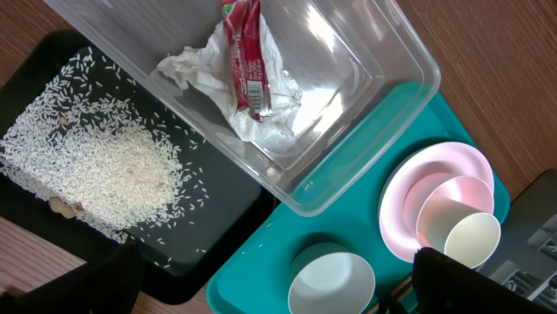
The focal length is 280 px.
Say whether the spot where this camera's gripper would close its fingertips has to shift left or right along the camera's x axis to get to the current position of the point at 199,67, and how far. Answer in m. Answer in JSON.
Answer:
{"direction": "left", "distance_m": 0.072}

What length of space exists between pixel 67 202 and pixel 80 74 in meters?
0.142

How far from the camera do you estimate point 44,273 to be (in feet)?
1.094

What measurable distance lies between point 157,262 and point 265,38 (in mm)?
299

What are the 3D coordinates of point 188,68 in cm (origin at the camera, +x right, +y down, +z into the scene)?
(-8.2, -8.0, 25.2)

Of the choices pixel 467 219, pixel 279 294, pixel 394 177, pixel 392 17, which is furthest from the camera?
pixel 279 294

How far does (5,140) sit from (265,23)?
290mm

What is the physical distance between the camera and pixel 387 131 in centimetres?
27.3

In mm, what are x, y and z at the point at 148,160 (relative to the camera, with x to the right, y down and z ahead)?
(-149, 3, 318)

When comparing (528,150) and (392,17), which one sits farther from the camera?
(528,150)

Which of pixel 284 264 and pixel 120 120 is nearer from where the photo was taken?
pixel 120 120

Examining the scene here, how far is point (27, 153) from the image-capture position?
293 mm

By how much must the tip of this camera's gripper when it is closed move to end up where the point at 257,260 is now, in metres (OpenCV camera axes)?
(-0.030, 0.105, 0.289)

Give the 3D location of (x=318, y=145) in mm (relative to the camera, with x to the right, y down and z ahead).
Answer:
(49, -16, 352)

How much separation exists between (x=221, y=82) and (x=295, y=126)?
0.113 m

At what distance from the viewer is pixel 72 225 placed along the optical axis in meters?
0.320

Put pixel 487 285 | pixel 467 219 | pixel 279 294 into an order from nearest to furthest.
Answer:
pixel 487 285 → pixel 467 219 → pixel 279 294

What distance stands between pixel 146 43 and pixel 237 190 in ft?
0.622

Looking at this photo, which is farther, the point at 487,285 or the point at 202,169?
the point at 202,169

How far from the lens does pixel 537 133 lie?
43.0 centimetres

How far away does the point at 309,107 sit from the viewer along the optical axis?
1.112ft

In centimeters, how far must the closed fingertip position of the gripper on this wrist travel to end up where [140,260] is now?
4.6

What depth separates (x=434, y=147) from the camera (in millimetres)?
378

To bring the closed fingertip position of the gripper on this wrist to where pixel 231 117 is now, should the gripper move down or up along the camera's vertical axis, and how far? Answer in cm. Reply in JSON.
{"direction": "up", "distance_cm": 7.4}

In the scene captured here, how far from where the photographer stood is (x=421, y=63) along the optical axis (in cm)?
25.8

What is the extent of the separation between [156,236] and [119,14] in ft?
0.815

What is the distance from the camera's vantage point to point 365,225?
40.6cm
